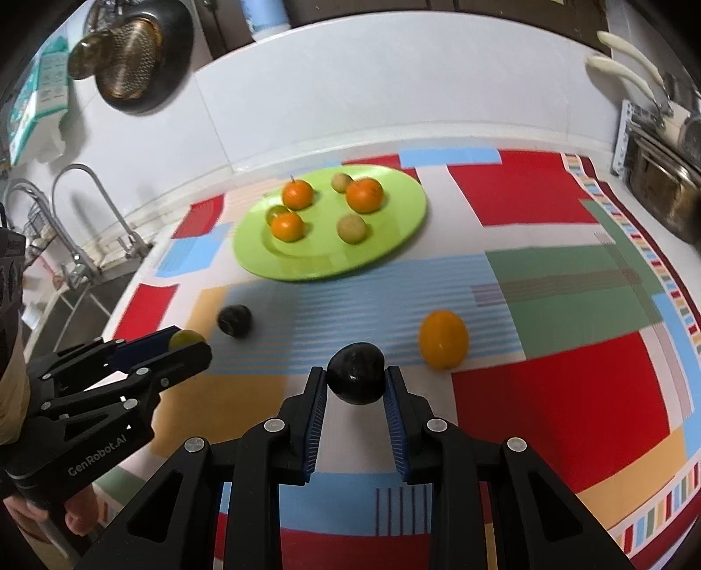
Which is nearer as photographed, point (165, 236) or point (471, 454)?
point (471, 454)

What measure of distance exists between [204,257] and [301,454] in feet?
1.040

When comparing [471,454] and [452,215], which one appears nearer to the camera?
[471,454]

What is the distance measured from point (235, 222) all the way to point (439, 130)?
328 millimetres

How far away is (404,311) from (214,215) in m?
0.352

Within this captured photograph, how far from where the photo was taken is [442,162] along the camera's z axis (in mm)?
334

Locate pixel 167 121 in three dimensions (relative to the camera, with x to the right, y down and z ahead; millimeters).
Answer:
(-314, -302, 293)

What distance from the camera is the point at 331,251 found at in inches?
9.84

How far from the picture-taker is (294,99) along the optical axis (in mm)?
300

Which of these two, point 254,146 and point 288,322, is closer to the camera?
point 288,322

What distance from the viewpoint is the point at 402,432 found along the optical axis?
0.244 ft

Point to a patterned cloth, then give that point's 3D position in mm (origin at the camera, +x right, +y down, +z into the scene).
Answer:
(570,395), at (141, 61, 127)

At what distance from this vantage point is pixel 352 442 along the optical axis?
5.67 inches

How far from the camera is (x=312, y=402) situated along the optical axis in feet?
0.292

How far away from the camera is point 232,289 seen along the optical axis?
0.832ft

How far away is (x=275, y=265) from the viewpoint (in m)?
0.241

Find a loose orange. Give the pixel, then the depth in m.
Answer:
[443,339], 0.148 m

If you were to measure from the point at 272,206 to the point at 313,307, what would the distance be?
0.178 m

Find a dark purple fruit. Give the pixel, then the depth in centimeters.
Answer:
(356,379), 10.8 centimeters

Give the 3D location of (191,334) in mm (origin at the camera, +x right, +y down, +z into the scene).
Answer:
(-96, 19, 138)
